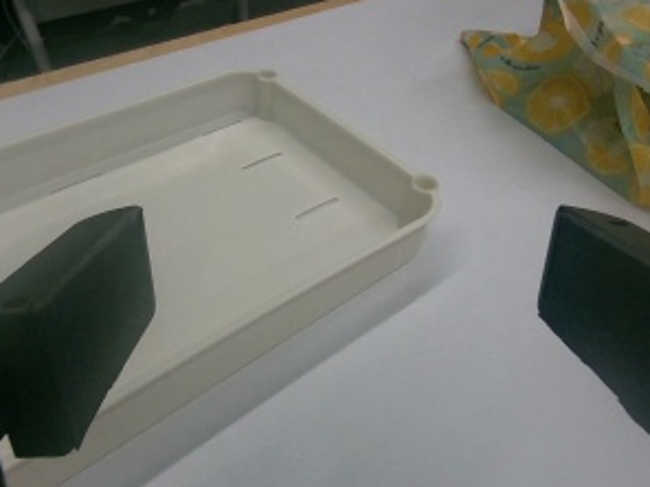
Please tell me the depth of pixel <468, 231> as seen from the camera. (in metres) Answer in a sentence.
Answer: Seen from the camera, pixel <468, 231> lies at a depth of 0.312 metres.
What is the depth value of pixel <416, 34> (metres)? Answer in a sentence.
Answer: The camera sees pixel <416, 34> at a depth of 0.534 metres.
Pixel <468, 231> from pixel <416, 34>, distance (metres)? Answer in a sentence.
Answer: The distance from pixel <468, 231> to pixel <416, 34> is 0.318 metres.
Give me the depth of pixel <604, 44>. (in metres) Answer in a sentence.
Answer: The distance from the camera to pixel <604, 44> is 0.301 metres.
